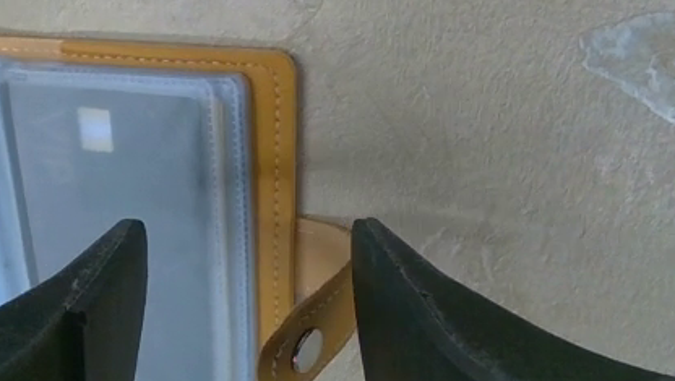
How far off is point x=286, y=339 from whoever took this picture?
16.7 centimeters

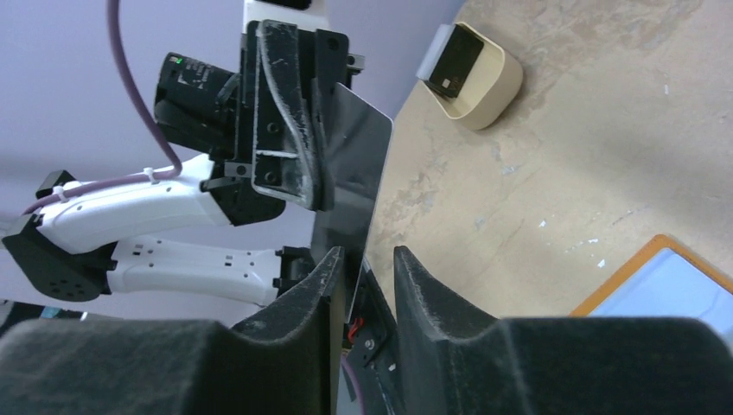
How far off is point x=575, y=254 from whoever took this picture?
33.2 centimeters

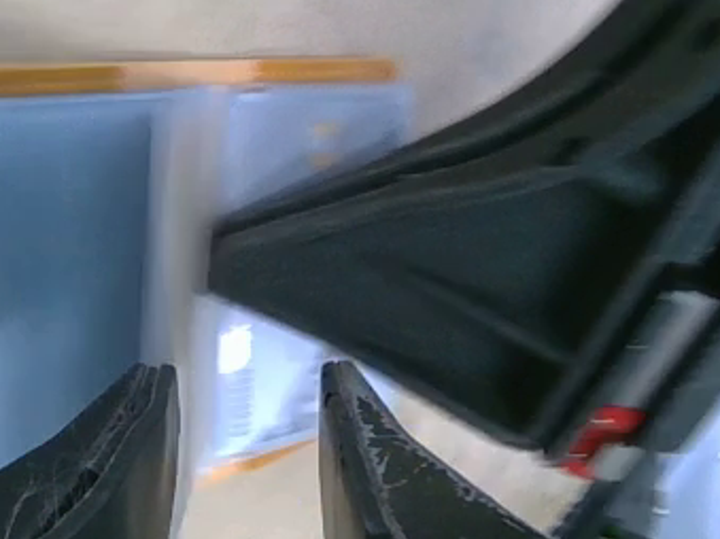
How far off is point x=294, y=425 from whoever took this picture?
24.5 centimeters

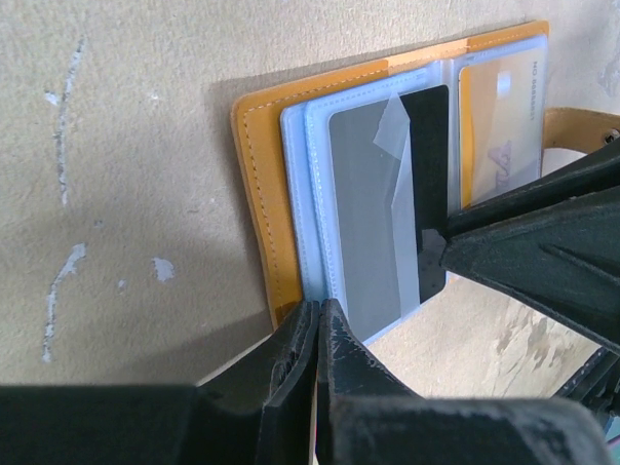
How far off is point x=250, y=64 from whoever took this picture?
12.0 centimeters

